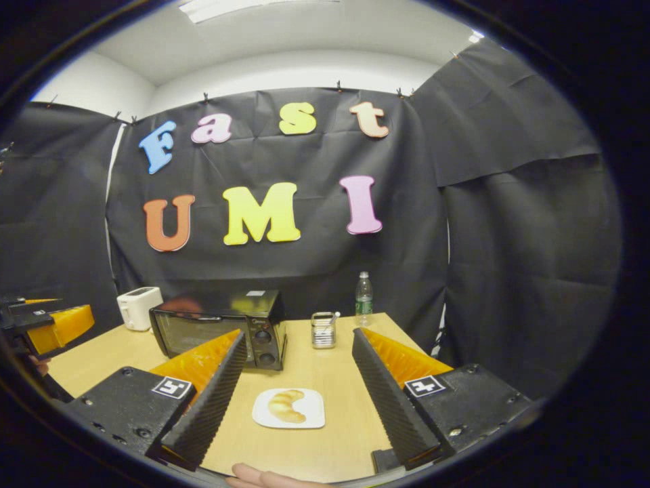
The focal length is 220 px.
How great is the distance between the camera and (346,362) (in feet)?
1.67

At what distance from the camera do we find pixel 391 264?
98.4 cm

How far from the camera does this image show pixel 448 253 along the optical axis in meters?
0.98

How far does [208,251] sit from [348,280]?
2.251ft

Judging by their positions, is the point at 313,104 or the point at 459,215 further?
the point at 313,104

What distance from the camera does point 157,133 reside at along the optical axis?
2.895 ft

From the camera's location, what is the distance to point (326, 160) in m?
1.02

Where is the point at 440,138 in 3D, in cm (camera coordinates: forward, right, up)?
(89.3, 63.3, 62.5)

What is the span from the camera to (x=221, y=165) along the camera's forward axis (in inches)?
38.04

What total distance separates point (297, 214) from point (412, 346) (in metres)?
0.78

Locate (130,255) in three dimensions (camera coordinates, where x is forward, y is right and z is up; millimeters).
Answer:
(844, -1079, -63)

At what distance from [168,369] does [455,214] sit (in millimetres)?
1120

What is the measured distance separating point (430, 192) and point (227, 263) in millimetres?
1077

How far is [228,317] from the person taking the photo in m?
0.43

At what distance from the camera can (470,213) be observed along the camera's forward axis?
0.80 meters

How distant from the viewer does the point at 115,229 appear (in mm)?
819

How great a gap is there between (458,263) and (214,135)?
1.47 metres

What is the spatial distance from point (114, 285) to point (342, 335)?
133.0 cm

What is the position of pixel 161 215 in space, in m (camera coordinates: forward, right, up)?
(0.900, -0.855, 0.179)
